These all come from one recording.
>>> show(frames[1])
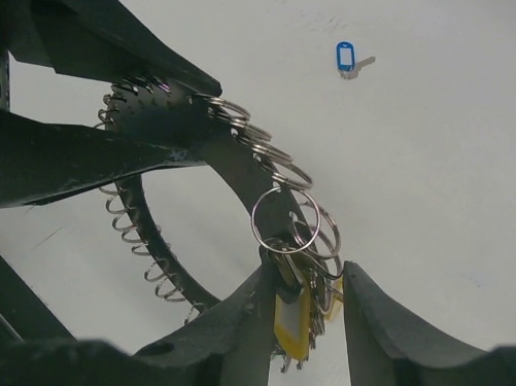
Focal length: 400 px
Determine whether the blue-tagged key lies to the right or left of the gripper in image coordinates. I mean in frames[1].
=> Right
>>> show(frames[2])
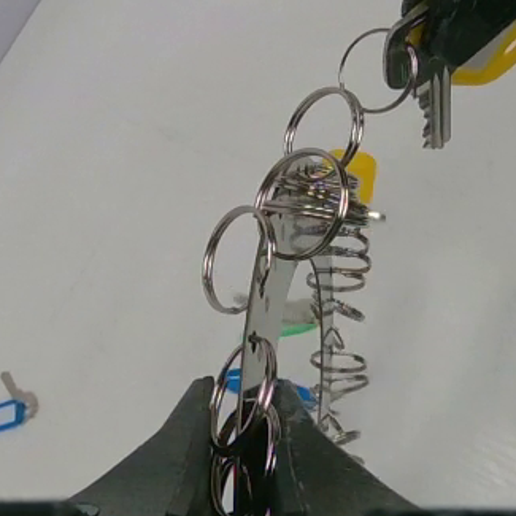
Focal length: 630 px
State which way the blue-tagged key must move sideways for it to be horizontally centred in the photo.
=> Right
